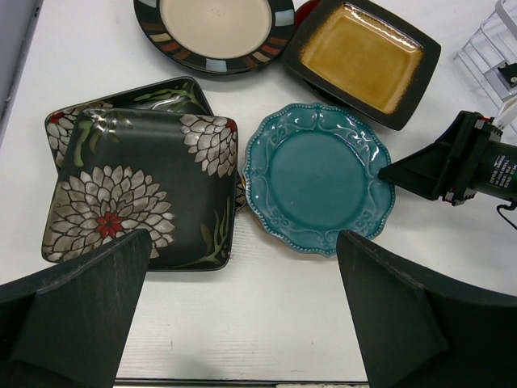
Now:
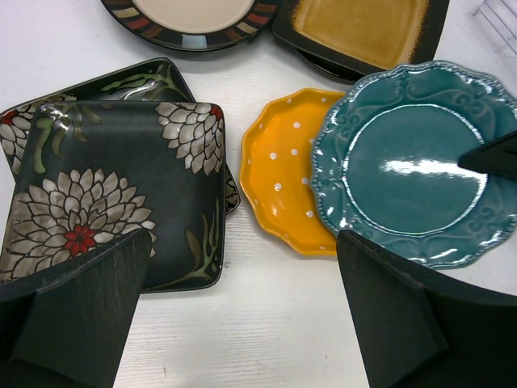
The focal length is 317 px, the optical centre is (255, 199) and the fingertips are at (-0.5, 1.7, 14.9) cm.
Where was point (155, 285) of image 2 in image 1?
[173, 265]
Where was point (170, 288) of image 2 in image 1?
[185, 269]
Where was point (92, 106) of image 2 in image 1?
[126, 113]
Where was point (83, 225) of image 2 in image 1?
[112, 213]
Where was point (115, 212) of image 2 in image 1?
[140, 203]
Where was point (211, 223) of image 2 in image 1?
[222, 217]
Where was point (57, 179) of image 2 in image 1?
[92, 173]
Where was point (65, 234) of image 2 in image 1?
[97, 219]
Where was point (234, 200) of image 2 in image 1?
[242, 200]
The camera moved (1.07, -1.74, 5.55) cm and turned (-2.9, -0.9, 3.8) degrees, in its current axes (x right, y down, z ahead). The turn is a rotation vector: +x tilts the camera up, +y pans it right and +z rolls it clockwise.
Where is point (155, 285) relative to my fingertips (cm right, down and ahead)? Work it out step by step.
Same point in image 1: (173, 265)
Lens distortion: small
With the camera's turn undone = (173, 265) rotated by (2.9, 0.9, -3.8) degrees = (183, 253)
Disparity in y = 253 − 285 = -32 px
Pixels from centre = 253 − 199 = 54 px
Depth = (focal length × move down − pixels from centre × move ahead) ÷ disparity = (317 × (-1.74) − 54 × 5.55) ÷ (-32) = (-551.58 − 299.7) ÷ (-32) = -851.28 ÷ (-32) = 26.6 cm
Right of the camera = (x − centre x) × depth ÷ focal length = (155 − 255) × 26.6 ÷ 317 = -8.4 cm
Down from the camera = (y − centre y) × depth ÷ focal length = (285 − 199) × 26.6 ÷ 317 = 7.2 cm
From the fingertips = (right, down, depth) − fingertips = (-8.4, 7.2, 26.6) − (-0.5, 1.7, 14.9) = (-7.9, 5.5, 11.7) cm
Between the fingers? no
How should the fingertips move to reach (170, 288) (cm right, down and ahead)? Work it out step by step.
Same point in image 1: (185, 269)
Lens distortion: small
With the camera's turn undone = (185, 269) rotated by (2.9, 0.9, -3.8) degrees = (195, 256)
Disparity in y = 256 − 288 = -32 px
Pixels from centre = 256 − 199 = 57 px
Depth = (focal length × move down − pixels from centre × move ahead) ÷ disparity = (317 × (-1.74) − 57 × 5.55) ÷ (-32) = (-551.58 − 316.35) ÷ (-32) = -867.93 ÷ (-32) = 27.1 cm
Right of the camera = (x − centre x) × depth ÷ focal length = (170 − 255) × 27.1 ÷ 317 = -7.3 cm
Down from the camera = (y − centre y) × depth ÷ focal length = (288 − 199) × 27.1 ÷ 317 = 7.6 cm
From the fingertips = (right, down, depth) − fingertips = (-7.3, 7.6, 27.1) − (-0.5, 1.7, 14.9) = (-6.8, 5.9, 12.2) cm
Between the fingers? no
